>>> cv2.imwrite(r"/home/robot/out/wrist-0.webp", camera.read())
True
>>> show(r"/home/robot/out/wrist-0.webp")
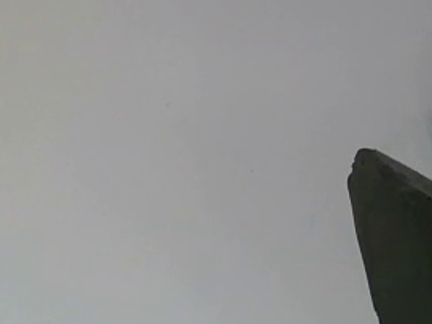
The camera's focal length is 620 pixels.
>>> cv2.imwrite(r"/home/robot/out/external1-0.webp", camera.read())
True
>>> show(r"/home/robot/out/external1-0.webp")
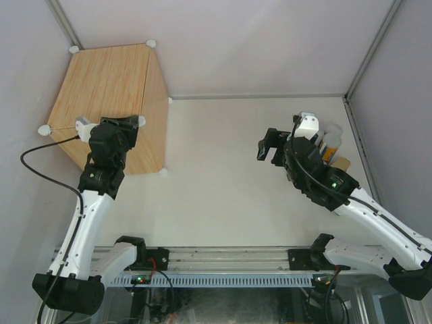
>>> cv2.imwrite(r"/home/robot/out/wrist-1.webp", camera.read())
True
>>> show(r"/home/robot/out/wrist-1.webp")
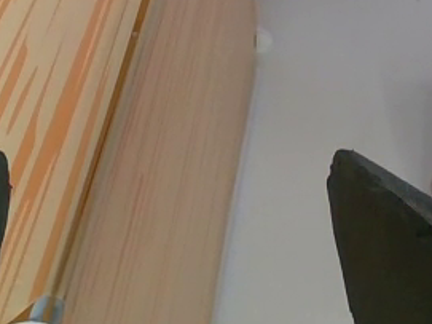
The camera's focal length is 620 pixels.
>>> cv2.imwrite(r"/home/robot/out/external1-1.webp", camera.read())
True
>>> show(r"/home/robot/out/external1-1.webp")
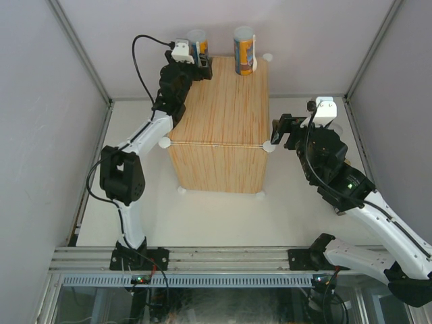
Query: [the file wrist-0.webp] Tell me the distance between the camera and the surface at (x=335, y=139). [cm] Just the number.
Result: 44.1
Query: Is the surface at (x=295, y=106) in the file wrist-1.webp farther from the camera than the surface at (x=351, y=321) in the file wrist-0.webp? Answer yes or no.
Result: Yes.
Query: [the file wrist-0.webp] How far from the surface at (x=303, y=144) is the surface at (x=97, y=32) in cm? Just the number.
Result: 19.4
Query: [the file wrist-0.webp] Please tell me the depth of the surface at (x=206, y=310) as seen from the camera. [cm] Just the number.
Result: 43.3
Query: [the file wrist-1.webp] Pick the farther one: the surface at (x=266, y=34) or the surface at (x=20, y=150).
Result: surface at (x=266, y=34)
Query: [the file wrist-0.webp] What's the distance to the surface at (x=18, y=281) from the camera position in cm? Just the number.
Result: 46.6
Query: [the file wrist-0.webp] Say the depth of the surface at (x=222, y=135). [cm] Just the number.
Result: 46.0
